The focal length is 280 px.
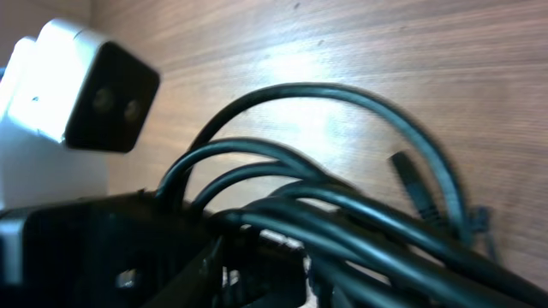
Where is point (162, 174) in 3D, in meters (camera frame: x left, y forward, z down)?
(0.184, 0.467, 0.037)

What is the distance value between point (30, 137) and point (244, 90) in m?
0.27

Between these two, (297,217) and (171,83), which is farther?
(171,83)

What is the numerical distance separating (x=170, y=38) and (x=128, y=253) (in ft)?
1.43

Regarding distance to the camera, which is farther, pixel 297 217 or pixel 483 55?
pixel 483 55

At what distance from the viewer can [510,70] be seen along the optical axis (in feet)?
0.62

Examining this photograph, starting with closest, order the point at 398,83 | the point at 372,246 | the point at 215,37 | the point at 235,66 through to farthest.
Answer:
the point at 372,246, the point at 398,83, the point at 235,66, the point at 215,37

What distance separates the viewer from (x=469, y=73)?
204 millimetres

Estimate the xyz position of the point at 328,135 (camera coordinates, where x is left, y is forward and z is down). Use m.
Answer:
(-0.057, 0.277, -0.018)

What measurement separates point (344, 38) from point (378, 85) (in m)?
0.06

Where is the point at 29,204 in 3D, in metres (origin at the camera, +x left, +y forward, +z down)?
(0.086, 0.098, 0.018)

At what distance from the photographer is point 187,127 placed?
424mm

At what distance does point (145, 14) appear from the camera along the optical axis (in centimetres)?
50.1

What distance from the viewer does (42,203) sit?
10.2 cm

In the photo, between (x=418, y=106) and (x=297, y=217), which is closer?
(x=297, y=217)

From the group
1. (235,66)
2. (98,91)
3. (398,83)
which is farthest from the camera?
(235,66)

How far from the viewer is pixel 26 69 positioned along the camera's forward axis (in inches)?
3.66

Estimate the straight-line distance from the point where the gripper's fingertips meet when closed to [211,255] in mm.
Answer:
24

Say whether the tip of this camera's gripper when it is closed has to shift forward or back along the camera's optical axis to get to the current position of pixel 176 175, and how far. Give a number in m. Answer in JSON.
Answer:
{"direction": "forward", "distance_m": 0.019}

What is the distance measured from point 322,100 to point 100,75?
0.713 feet

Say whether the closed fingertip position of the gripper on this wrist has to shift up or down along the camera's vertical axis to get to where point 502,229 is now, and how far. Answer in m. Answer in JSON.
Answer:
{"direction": "down", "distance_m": 0.019}

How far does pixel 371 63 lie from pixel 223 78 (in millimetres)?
199

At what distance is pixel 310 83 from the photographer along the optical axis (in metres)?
0.27

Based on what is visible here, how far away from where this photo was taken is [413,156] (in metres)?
0.23

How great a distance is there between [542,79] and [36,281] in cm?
27.8

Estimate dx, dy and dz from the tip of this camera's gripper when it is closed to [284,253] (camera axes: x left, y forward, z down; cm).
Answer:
(-0.5, 0.5, 0.1)

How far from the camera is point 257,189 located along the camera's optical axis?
33.5 cm
